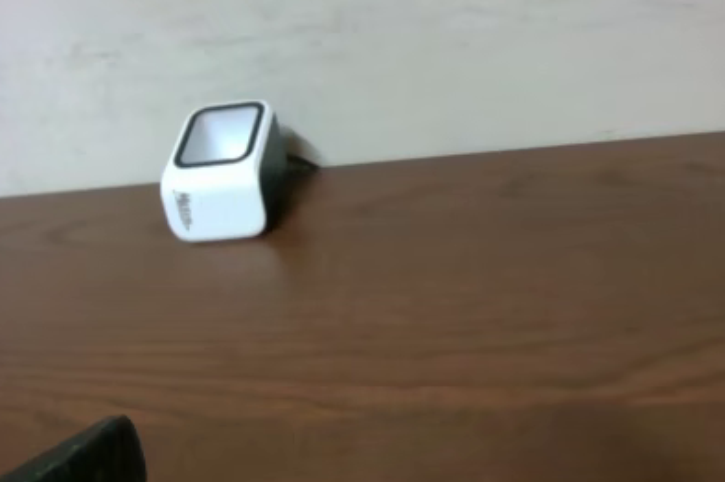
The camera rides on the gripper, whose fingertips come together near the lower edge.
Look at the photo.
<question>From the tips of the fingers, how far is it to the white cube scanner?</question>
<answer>17.0 inches.</answer>
